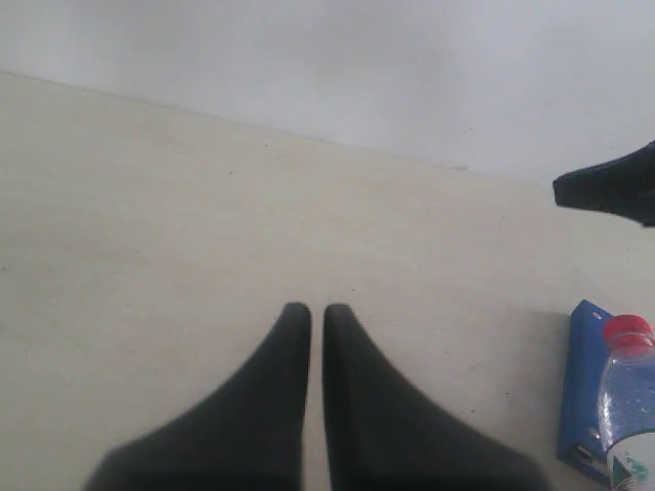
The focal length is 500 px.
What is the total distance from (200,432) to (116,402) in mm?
273

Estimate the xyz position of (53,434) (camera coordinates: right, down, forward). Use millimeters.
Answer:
(-147, 114, 275)

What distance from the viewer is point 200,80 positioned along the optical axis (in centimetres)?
62.4

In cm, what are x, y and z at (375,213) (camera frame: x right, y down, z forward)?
(5.7, -1.1, 57.6)

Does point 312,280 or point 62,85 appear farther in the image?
point 62,85

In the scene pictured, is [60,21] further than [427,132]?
No

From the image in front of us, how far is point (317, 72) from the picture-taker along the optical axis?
2.068 ft

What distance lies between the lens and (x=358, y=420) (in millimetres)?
67

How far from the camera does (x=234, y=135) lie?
0.642 metres

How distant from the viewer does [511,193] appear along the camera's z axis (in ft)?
2.404

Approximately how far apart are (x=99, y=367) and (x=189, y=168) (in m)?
0.272

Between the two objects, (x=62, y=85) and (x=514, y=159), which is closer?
(x=62, y=85)

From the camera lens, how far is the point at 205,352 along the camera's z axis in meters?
0.348

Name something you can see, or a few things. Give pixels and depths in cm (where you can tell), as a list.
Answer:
- bottle [626,393]
- binder [583,389]: 39.6 cm

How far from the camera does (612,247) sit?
680 millimetres

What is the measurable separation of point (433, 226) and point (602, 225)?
306mm

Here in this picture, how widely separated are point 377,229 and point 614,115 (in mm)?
404

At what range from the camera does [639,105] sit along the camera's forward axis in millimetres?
693
